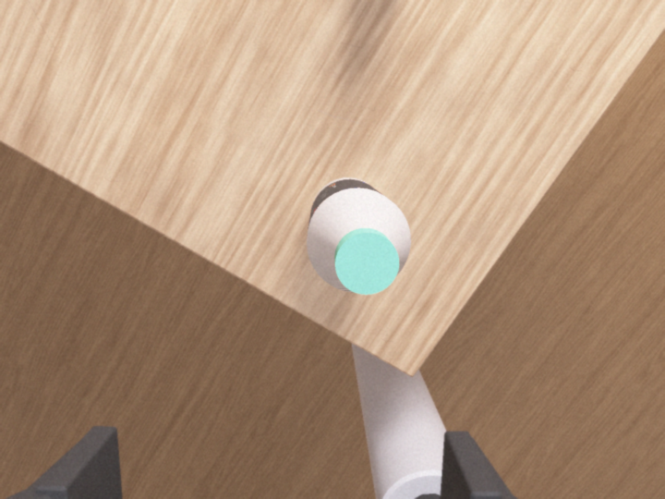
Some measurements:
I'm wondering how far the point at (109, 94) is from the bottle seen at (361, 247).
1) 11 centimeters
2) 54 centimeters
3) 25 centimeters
3
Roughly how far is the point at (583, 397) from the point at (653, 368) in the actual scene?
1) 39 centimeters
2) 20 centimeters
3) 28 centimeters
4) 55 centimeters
2
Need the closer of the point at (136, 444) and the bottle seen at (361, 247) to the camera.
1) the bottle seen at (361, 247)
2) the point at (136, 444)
1
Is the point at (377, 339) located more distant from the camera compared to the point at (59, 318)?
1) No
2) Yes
1
